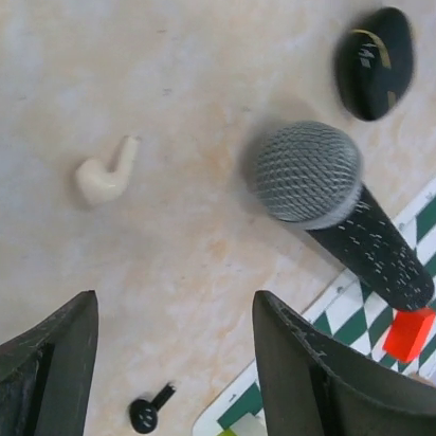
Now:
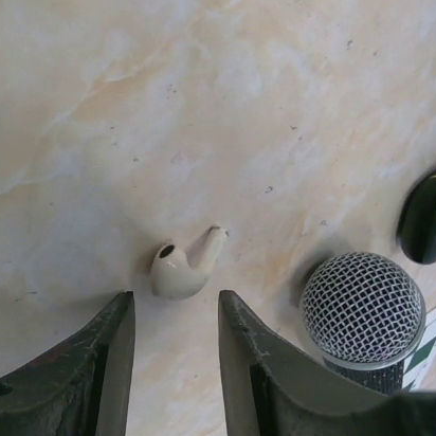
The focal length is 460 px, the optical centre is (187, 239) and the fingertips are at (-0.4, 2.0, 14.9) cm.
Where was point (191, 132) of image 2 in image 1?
[61, 63]
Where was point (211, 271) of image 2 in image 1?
[130, 170]
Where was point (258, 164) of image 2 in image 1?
[143, 72]
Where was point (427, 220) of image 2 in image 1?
[356, 78]
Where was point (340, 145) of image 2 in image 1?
[222, 33]
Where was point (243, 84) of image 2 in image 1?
[90, 8]
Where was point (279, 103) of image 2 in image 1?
[134, 14]
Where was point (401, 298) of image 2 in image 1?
[333, 158]
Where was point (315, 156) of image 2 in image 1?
[200, 50]
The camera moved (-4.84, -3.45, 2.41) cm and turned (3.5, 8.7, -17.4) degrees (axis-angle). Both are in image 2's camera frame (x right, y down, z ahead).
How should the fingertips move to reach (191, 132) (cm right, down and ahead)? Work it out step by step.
In image 1: (61, 63)
Lens distortion: small
Without the rotation = (61, 63) rotated by (-3.5, -8.7, 17.4) degrees = (44, 46)
Shift in x = 44 − 191 = -147 px
Pixels from centre = 44 − 187 = -143 px
Depth = (focal length × move right − pixels from centre × move ahead) ÷ shift = (460 × (-4.84) − (-143) × 2.41) ÷ (-147) = (-2226.4 − (-344.63)) ÷ (-147) = -1881.77 ÷ (-147) = 12.8 cm
Right of the camera = (x − centre x) × depth ÷ focal length = (191 − 187) × 12.8 ÷ 460 = 0.1 cm
Down from the camera = (y − centre y) × depth ÷ focal length = (132 − 239) × 12.8 ÷ 460 = -3.0 cm
From the fingertips = (right, down, depth) − fingertips = (0.1, -3.0, 12.8) − (-0.4, 2.0, 14.9) = (0.5, -5.0, -2.1) cm
Between the fingers? no
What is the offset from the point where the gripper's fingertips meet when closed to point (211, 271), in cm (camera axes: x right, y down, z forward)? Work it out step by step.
In image 1: (130, 170)
Lens distortion: small
Without the rotation = (130, 170) rotated by (-3.5, -8.7, 17.4) degrees = (79, 172)
Shift in x = 79 − 211 = -132 px
Pixels from centre = 79 − 187 = -108 px
Depth = (focal length × move right − pixels from centre × move ahead) ÷ shift = (460 × (-4.84) − (-108) × 2.41) ÷ (-132) = (-2226.4 − (-260.28)) ÷ (-132) = -1966.12 ÷ (-132) = 14.9 cm
Right of the camera = (x − centre x) × depth ÷ focal length = (211 − 187) × 14.9 ÷ 460 = 0.8 cm
Down from the camera = (y − centre y) × depth ÷ focal length = (271 − 239) × 14.9 ÷ 460 = 1.0 cm
From the fingertips = (right, down, depth) − fingertips = (0.8, 1.0, 14.9) − (-0.4, 2.0, 14.9) = (1.2, -1.0, 0.0) cm
Between the fingers? maybe
